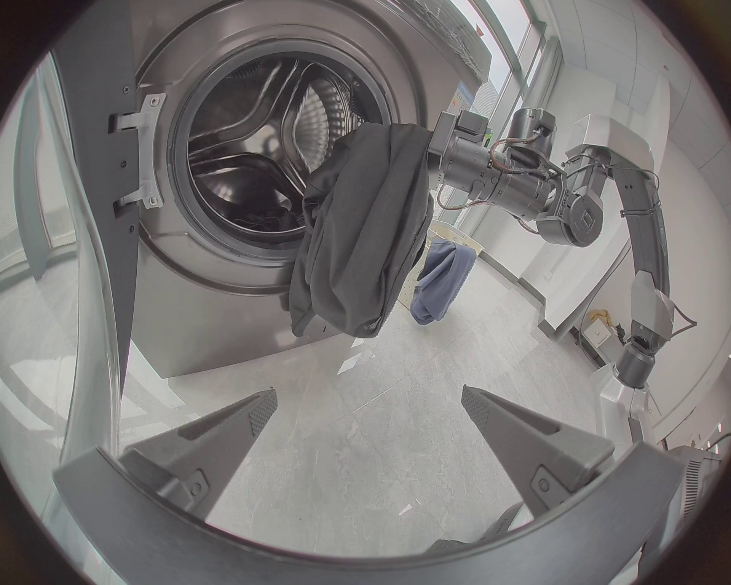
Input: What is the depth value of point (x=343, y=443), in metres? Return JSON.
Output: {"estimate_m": 0.314}
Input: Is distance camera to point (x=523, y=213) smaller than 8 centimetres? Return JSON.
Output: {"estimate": false}
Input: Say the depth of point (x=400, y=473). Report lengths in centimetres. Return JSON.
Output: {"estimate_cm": 29.5}
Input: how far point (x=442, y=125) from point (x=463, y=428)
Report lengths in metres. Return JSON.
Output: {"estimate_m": 0.614}
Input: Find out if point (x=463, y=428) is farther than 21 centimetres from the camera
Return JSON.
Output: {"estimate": true}
